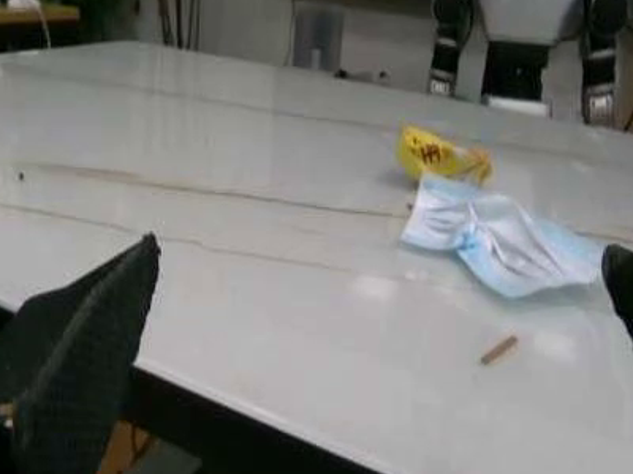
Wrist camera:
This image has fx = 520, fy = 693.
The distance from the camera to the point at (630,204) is 511 millimetres.
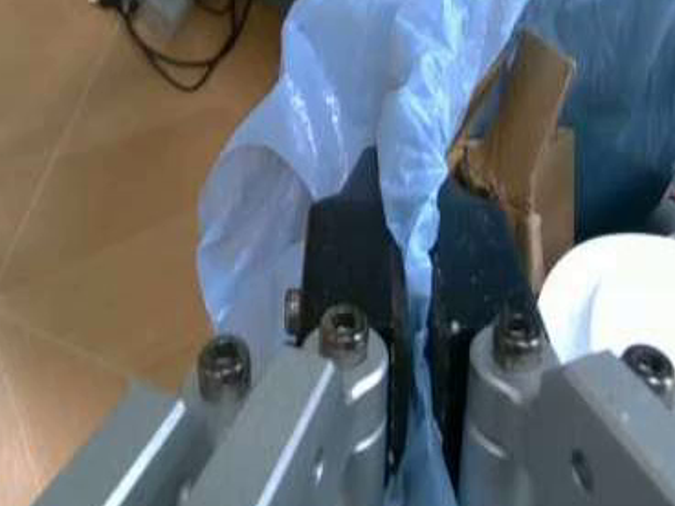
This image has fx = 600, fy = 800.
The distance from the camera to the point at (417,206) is 105 millimetres.
